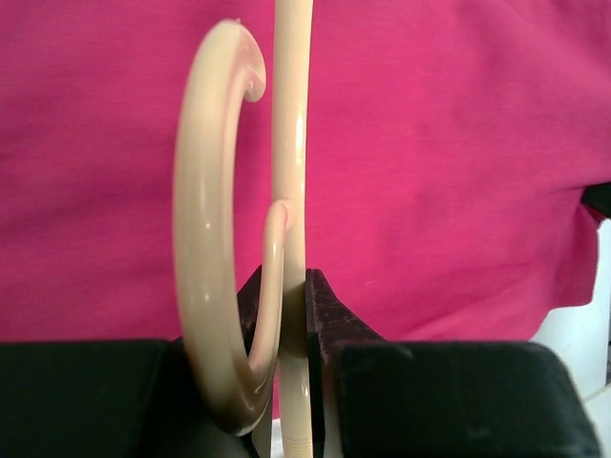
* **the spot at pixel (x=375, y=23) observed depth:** 20.4 cm
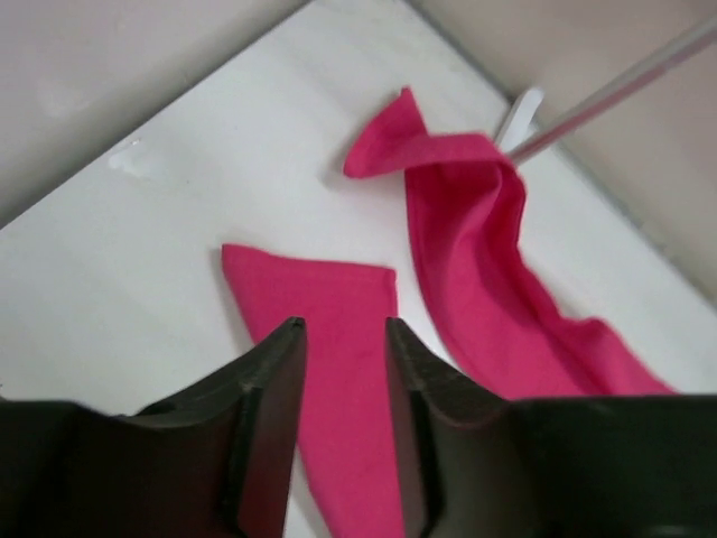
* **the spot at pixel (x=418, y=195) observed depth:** 55.8 cm
